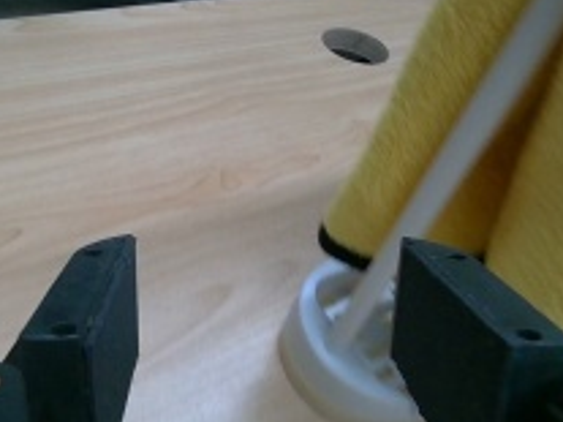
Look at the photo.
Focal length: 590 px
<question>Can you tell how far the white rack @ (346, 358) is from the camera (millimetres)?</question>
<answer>205mm.</answer>
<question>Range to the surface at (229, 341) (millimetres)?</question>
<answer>228mm.</answer>
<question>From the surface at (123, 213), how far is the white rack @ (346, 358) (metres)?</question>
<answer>0.121m.</answer>
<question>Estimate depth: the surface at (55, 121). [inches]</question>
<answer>11.7in.</answer>
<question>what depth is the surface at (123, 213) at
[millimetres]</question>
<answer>263mm.</answer>
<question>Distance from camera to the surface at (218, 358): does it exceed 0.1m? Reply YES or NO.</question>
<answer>YES.</answer>
